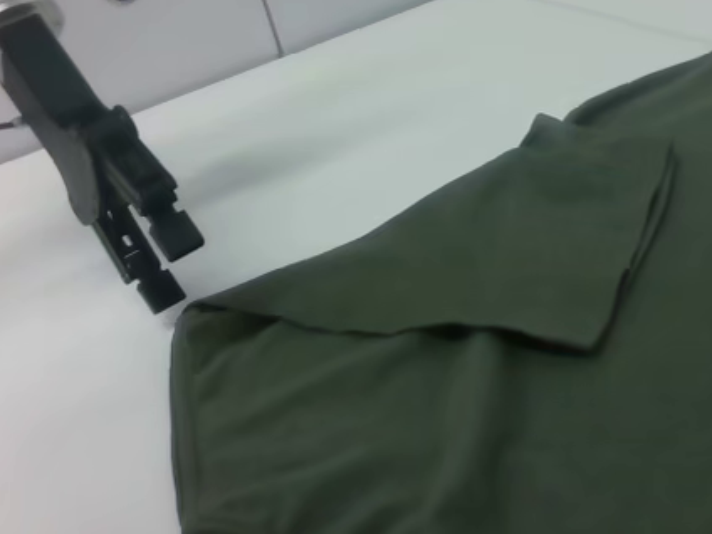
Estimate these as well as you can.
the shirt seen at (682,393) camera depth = 37.8 cm
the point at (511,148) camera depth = 62.3 cm
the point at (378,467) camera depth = 38.7 cm
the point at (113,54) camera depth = 85.3 cm
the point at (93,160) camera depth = 52.4 cm
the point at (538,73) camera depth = 71.8 cm
